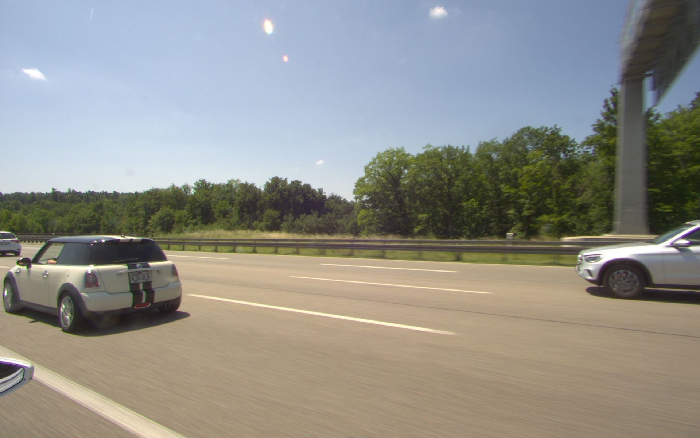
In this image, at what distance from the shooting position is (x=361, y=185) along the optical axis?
226 ft

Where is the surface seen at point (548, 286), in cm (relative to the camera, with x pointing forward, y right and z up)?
(944, 524, -154)

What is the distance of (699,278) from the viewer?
22.9ft

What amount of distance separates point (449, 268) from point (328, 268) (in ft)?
15.5

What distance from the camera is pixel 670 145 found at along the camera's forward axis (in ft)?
134

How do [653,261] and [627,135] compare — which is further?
[627,135]

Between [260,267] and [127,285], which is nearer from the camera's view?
[127,285]

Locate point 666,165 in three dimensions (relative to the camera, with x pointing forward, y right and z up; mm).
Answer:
(39859, 35181, 6415)

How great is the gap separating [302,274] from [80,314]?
7.59 m

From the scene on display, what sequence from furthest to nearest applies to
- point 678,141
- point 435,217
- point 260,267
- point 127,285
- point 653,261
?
point 435,217 → point 678,141 → point 260,267 → point 653,261 → point 127,285

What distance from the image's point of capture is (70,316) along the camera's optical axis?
540 centimetres

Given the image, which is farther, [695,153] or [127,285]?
[695,153]

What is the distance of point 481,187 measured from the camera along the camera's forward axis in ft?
180

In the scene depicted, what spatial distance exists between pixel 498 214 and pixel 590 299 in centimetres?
5341

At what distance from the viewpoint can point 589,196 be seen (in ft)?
148

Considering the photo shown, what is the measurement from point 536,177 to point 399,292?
4630 centimetres

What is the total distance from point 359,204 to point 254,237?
128 feet

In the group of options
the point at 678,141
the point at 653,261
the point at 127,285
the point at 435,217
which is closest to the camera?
the point at 127,285

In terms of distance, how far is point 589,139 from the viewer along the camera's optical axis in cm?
4331

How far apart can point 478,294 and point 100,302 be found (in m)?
7.22

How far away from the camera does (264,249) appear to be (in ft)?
89.1

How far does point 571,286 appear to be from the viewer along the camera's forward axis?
9421 millimetres

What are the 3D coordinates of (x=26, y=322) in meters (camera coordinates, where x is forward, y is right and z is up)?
(5.77, -5.21, -1.50)
